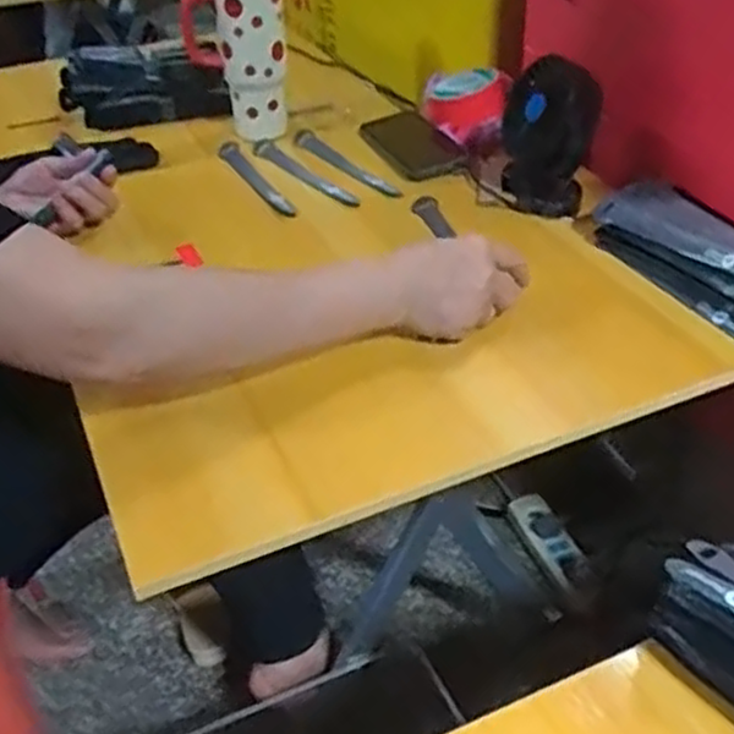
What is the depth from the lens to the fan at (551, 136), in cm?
88.0
